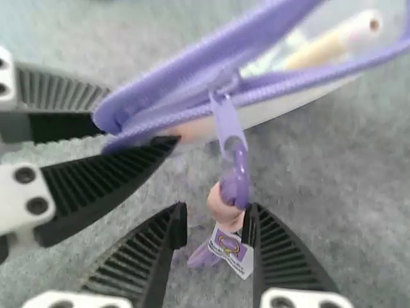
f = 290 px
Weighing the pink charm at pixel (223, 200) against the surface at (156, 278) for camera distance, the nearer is the surface at (156, 278).
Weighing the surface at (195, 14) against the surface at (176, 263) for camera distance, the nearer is the surface at (176, 263).
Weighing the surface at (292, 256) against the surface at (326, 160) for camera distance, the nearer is the surface at (292, 256).
